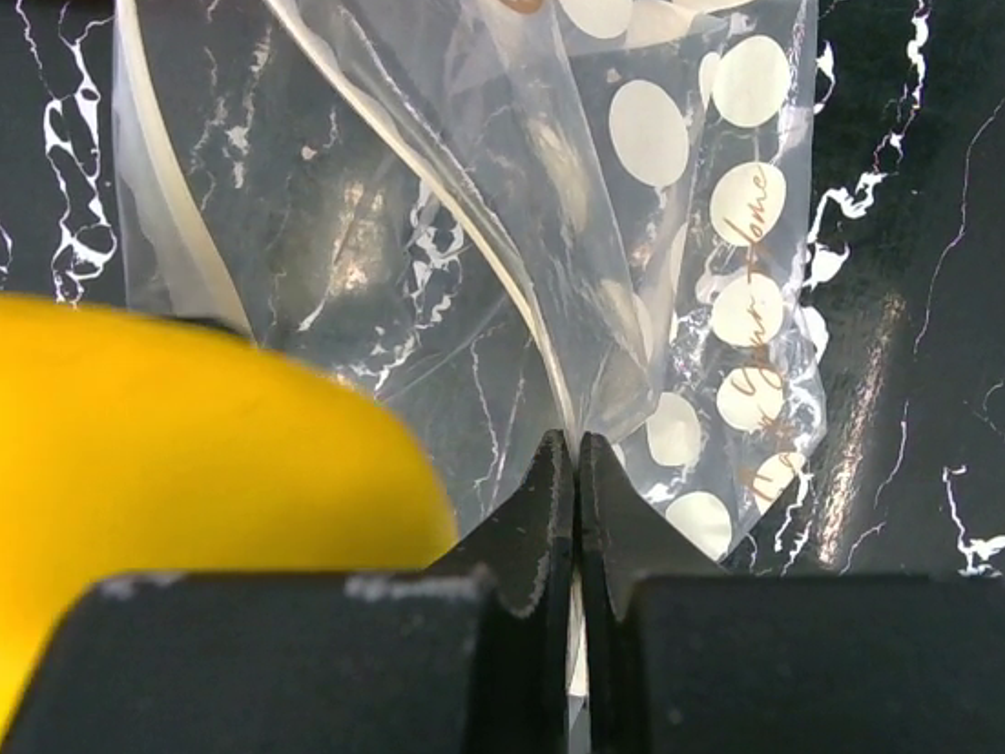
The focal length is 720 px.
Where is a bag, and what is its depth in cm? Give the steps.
Pixel: (435, 256)
Edge pixels: (123, 233), (805, 233)
Size in pixels = 805 - 123 = 682 px
Real size ≈ 30.5 cm
Depth = focal length × real size / size in pixels = 720 × 30.5 / 682 = 32.2 cm
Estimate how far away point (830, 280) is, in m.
0.319
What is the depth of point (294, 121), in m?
0.308
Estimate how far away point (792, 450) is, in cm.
33.5
